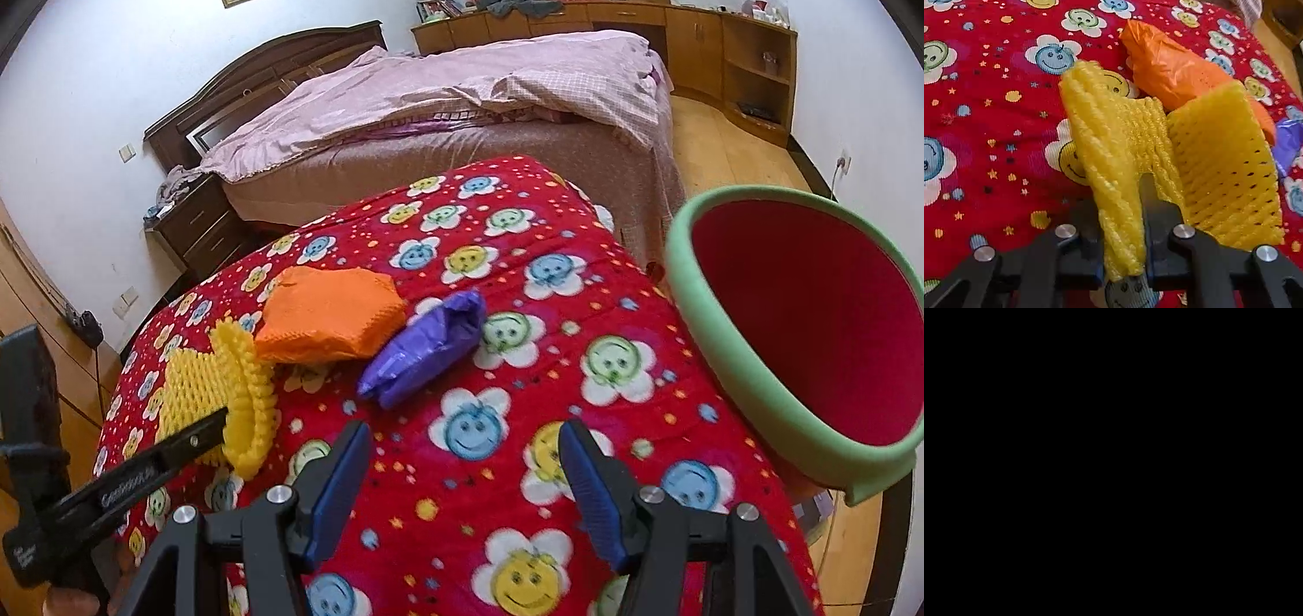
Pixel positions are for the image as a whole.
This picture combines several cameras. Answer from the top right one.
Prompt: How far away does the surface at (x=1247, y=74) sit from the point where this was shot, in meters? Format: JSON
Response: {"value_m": 0.247}

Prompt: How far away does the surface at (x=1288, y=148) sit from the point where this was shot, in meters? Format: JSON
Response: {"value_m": 0.175}

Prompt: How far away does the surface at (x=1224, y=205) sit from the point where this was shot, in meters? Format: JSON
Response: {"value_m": 0.111}

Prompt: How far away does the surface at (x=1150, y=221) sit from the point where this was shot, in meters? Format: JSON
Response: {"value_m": 0.090}

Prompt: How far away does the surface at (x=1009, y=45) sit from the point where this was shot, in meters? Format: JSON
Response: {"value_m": 0.159}

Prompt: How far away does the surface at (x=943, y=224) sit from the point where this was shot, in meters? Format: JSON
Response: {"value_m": 0.099}

